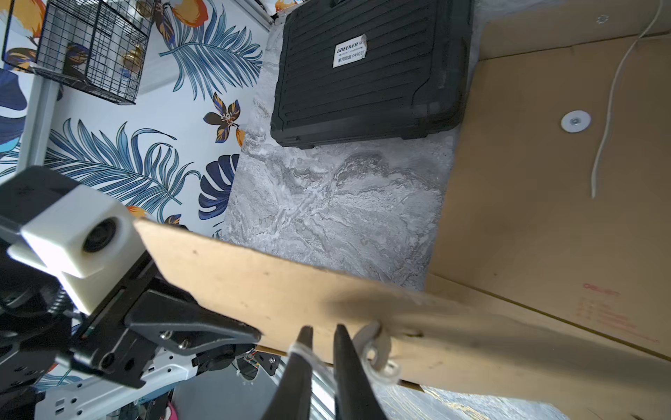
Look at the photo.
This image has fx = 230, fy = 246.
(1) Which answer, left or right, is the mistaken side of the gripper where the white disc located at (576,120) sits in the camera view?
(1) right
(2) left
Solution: (2)
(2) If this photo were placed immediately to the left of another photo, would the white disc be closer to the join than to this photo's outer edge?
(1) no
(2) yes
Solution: (2)
